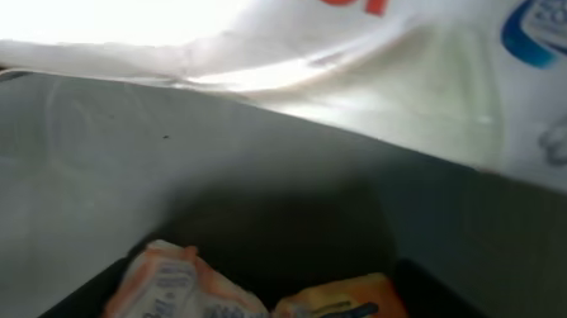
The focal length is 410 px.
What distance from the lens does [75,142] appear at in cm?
8.3

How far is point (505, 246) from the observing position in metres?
0.10

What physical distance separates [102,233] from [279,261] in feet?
0.13

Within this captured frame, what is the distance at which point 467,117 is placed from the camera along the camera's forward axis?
58mm

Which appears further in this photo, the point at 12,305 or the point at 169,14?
the point at 12,305

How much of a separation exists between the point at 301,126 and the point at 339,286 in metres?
0.03

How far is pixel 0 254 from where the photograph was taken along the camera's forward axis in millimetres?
91

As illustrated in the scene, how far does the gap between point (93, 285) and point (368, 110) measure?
6.2 cm

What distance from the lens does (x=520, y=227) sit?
0.326 ft

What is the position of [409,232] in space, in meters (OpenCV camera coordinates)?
(0.029, 0.017, 0.097)

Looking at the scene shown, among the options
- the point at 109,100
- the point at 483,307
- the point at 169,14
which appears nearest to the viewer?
the point at 169,14

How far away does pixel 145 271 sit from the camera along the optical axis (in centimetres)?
8.2

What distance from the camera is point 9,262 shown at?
9.2cm

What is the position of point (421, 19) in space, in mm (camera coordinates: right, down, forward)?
(17, -18, 52)

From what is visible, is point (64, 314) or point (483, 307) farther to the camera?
point (483, 307)

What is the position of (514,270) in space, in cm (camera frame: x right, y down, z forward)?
(5.5, 2.7, 10.4)

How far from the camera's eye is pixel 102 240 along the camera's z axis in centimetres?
9.1

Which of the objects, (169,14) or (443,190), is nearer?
(169,14)

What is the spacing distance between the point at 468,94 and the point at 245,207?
0.05 meters

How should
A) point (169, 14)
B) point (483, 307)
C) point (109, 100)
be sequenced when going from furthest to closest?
point (483, 307) → point (109, 100) → point (169, 14)

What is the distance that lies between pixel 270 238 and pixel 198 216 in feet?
0.06

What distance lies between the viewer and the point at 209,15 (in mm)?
50

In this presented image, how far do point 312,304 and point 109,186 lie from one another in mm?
48
